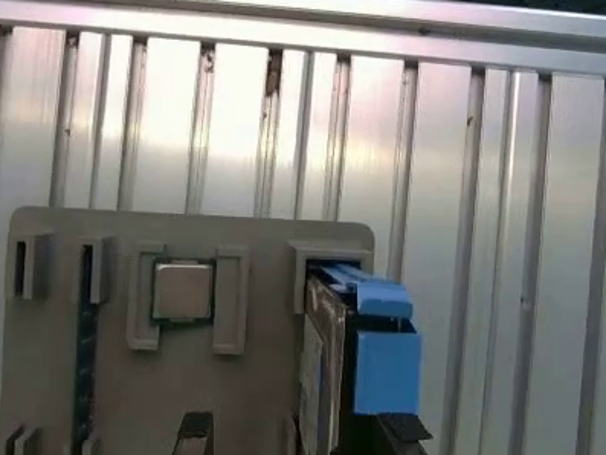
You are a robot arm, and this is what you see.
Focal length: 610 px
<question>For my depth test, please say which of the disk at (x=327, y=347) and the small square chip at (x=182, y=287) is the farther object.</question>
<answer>My answer is the small square chip.</answer>
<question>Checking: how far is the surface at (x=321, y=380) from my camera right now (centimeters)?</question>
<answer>Approximately 23.5 centimeters.</answer>
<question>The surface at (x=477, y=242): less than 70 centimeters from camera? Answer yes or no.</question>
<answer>Yes.</answer>
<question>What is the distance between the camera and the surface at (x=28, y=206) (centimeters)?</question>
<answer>33.3 centimeters, roughly.</answer>
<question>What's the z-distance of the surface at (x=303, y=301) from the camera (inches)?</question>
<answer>12.2 inches.</answer>
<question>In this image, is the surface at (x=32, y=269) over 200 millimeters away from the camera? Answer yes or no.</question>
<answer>Yes.</answer>
